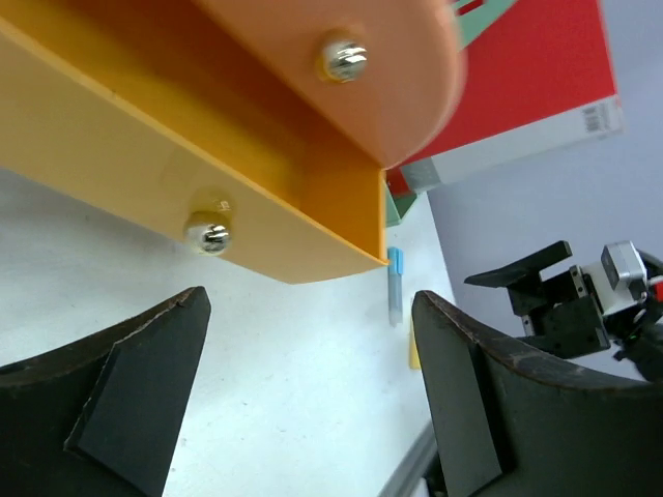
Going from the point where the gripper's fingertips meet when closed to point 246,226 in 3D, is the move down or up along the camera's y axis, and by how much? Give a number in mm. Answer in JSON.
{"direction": "up", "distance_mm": 30}

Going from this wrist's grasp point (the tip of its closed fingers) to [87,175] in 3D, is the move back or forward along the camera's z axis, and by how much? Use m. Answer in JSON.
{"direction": "forward", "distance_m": 0.022}

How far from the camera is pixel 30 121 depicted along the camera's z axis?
0.144m

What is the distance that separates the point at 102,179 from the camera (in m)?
0.173

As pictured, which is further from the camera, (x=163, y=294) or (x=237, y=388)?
(x=237, y=388)

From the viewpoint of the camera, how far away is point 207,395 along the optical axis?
338 mm

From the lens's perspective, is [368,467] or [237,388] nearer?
[237,388]

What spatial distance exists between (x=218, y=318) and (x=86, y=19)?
0.238 m

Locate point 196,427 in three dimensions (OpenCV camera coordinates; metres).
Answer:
(-0.102, 0.140, 0.325)

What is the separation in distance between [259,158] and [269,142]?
20 millimetres

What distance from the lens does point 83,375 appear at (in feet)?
0.250

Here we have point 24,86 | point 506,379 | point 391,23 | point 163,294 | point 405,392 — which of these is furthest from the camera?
point 405,392

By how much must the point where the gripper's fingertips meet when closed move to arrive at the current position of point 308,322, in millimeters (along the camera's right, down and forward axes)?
(-12, 62, 307)

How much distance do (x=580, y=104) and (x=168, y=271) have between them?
0.417m

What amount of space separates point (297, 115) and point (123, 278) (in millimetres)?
181

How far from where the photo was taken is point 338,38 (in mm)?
184

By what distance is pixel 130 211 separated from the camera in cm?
19.4

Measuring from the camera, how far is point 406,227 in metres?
0.709

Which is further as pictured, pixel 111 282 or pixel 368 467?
pixel 368 467

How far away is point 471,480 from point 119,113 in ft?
0.506

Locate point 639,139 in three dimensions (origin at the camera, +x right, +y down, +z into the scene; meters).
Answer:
(0.543, -0.195, 0.691)

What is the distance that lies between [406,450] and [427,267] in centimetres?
31.6

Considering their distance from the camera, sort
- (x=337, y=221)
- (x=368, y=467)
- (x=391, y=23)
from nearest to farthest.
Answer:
(x=391, y=23), (x=337, y=221), (x=368, y=467)

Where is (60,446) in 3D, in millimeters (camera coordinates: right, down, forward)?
(-46, 34, 70)

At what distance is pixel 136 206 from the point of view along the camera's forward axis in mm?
191

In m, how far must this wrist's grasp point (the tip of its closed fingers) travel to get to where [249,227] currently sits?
0.070

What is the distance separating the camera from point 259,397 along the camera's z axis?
1.251 ft
